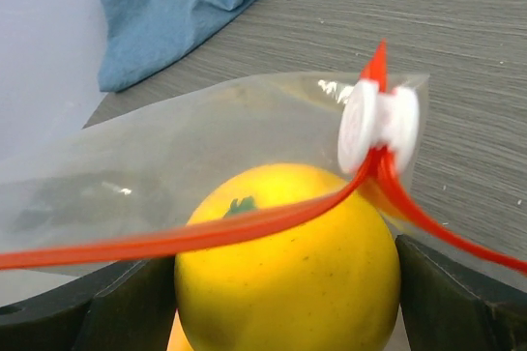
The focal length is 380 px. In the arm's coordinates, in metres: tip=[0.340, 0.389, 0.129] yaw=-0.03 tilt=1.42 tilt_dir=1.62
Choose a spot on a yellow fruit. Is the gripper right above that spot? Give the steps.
Yellow fruit: at (289, 312)
Spot straight below the gripper: (288, 242)
Offset right in the picture ≈ 0.014 m
Offset up in the picture ≈ -0.035 m
Picture right, in the arm's axes = (cos(yaw), sin(yaw)) = (cos(-0.03), sin(-0.03)) = (1.000, -0.030)
Picture up, in the arm's axes = (-sin(yaw), cos(yaw)) = (0.030, 1.000)
Move = offset right × picture right + offset up × picture up = 0.014 × (1.000, -0.030) + (-0.035) × (0.030, 1.000) = (0.013, -0.035) m
New position = tip + move = (0.340, 0.389) + (0.013, -0.035) = (0.353, 0.354) m
Distance to move = √(0.013² + (-0.035)²) = 0.037 m
Lined up (within 0.02 m)? 0.037 ≥ 0.02, so no
